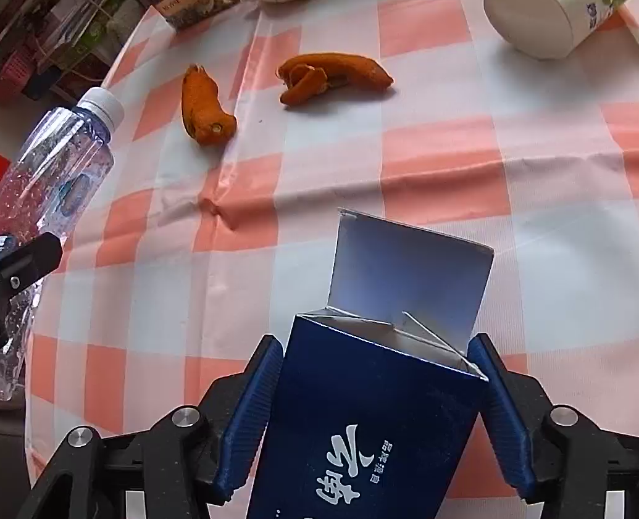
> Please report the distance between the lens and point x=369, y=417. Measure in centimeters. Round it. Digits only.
9
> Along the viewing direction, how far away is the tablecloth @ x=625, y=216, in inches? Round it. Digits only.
5
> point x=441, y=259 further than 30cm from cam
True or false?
False
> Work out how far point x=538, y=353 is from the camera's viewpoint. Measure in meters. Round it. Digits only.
0.12
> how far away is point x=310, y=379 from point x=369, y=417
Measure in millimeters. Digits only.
19
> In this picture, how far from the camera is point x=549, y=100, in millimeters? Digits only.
146
